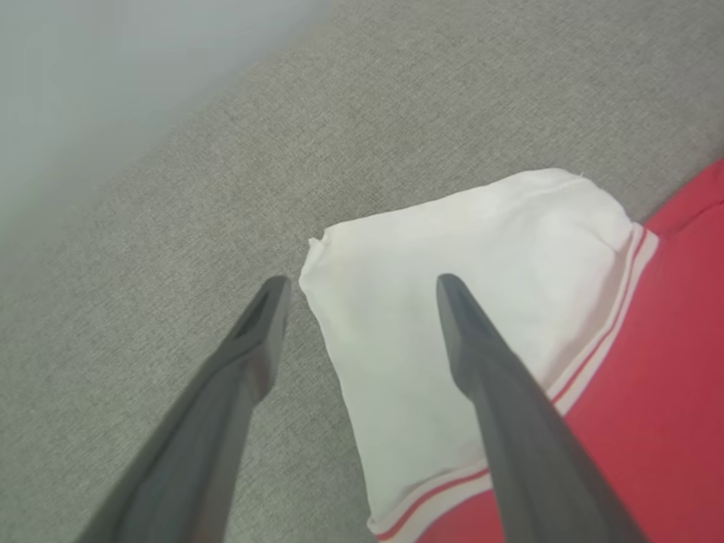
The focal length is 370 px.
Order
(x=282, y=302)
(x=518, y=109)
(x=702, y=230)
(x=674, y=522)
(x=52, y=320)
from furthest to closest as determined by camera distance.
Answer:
(x=52, y=320) > (x=518, y=109) > (x=702, y=230) > (x=674, y=522) > (x=282, y=302)

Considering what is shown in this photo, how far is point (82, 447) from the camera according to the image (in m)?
0.19

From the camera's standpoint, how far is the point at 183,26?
1.047ft

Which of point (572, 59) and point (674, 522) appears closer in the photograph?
point (674, 522)

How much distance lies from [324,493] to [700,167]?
0.23 m

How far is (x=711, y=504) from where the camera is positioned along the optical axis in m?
0.14

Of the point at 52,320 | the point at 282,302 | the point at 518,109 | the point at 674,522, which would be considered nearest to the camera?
the point at 282,302

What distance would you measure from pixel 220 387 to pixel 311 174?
151 millimetres

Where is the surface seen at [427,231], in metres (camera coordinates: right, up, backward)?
(0.032, 0.020, -0.177)

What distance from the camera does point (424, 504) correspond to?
0.15 m

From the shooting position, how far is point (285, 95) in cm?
22.7

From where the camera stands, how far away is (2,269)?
0.774 ft

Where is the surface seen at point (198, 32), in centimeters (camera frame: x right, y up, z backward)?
(-14.9, 21.8, -33.2)

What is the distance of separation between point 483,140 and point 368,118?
0.214 ft

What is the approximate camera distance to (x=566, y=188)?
0.17m

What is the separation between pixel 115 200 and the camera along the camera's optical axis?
0.23 meters

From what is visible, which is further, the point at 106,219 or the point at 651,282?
the point at 106,219

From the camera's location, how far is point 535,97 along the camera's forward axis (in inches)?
7.58

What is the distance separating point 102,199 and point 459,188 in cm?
22.0

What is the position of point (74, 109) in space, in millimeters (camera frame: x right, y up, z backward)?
(-248, 140, -317)

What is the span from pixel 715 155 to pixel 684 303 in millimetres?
81

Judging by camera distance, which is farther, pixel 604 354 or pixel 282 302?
pixel 604 354
